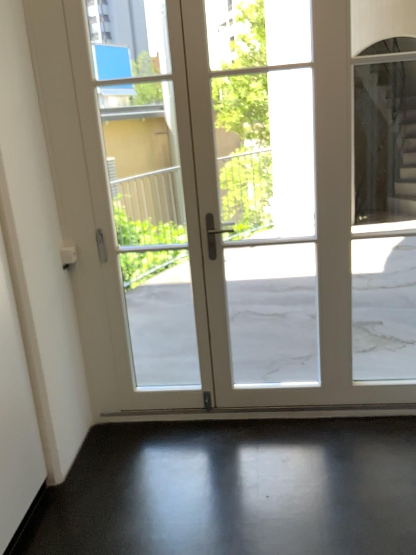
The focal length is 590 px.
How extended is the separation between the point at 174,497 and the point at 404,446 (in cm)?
112

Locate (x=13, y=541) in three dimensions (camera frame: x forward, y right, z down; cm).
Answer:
(223, -75, 102)

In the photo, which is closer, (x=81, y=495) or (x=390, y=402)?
(x=81, y=495)

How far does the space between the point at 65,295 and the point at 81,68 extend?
1076 millimetres

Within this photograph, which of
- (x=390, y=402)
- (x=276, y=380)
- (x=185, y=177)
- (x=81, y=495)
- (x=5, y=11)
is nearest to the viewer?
(x=5, y=11)

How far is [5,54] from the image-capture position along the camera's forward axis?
2320mm

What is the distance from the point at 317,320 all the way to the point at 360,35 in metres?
1.32

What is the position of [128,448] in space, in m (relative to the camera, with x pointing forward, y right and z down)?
(2.91, -0.40, 0.86)

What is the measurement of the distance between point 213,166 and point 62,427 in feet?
4.62

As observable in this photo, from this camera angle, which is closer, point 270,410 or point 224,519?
point 224,519

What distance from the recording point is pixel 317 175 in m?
2.74

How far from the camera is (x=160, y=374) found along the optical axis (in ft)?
10.4

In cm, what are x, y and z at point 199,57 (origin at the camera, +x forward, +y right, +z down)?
(266, -4, -98)

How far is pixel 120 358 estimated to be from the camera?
3.08m

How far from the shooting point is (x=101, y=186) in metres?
2.88

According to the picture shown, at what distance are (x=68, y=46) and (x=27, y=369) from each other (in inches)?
57.0

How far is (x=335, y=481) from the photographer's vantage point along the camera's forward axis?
2522 millimetres

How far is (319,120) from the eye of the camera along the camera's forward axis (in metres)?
2.68

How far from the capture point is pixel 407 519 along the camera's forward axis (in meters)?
2.26

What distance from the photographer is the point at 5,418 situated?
7.32 feet

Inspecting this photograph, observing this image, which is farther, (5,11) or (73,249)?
(73,249)

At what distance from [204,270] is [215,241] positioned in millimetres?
163

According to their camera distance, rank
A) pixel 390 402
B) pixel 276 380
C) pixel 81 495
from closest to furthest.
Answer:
pixel 81 495, pixel 390 402, pixel 276 380
